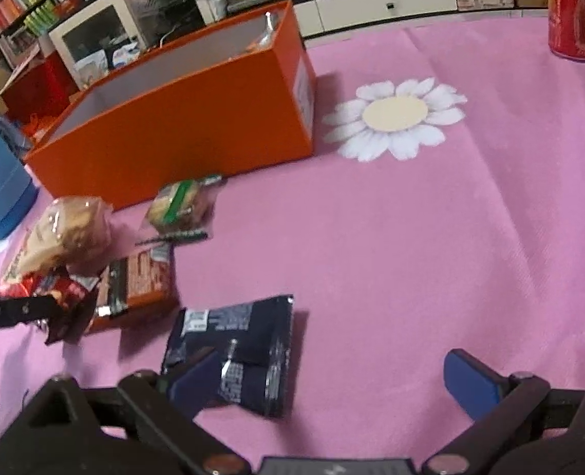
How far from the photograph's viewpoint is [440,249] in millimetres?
214

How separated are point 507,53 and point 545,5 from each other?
4.577 ft

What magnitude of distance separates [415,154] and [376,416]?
19.8 cm

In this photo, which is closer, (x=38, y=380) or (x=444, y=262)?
(x=444, y=262)

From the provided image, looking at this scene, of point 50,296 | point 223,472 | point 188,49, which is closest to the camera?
point 223,472

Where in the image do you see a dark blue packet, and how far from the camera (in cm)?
(239, 356), 18.7 cm

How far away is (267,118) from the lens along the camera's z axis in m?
0.291

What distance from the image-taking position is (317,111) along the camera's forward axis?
37.1cm

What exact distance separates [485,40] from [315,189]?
12.88 inches

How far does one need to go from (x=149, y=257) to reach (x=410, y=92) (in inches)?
11.05

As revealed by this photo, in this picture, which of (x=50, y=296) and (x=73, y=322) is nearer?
(x=50, y=296)

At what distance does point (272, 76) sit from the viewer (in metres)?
0.264

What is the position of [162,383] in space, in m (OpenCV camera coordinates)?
(-0.037, 0.039, 0.096)

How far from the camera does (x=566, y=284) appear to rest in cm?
17.0

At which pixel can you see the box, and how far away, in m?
(183, 130), 0.299 m

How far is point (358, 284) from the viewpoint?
218 mm

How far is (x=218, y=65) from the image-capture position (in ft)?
0.842

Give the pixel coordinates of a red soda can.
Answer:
(574,12)

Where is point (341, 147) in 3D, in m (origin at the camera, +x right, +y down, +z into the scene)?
(0.040, -0.076, 0.314)

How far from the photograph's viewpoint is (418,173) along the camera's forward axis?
26.4cm
